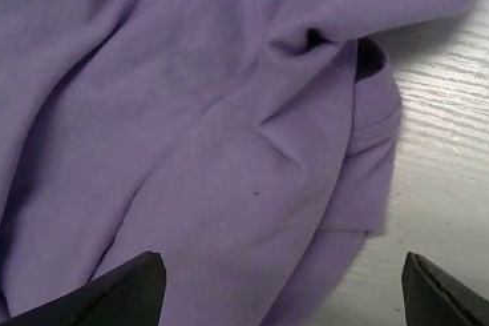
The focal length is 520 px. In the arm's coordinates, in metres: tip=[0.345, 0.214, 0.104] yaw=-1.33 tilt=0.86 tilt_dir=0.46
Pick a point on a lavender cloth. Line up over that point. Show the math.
Lavender cloth: at (122, 75)
Where the gripper would land: (334, 237)
Gap right in the picture ≈ -0.079 m
Gap up in the picture ≈ 0.066 m
Picture right, in the arm's axes = (cos(yaw), sin(yaw)) = (cos(-1.33), sin(-1.33)) = (0.238, -0.971)
Picture up, in the arm's axes = (-sin(yaw), cos(yaw)) = (0.971, 0.238)
Move = gap right · picture right + gap up · picture up = -0.079 · (0.238, -0.971) + 0.066 · (0.971, 0.238) = (0.045, 0.092) m
Target = tip + move = (0.345, 0.214) + (0.045, 0.092) = (0.390, 0.306) m
Distance to move = √(0.045² + 0.092²) = 0.102 m
Lined up to begin with (within 0.02 m)? 0.102 ≥ 0.02, so no
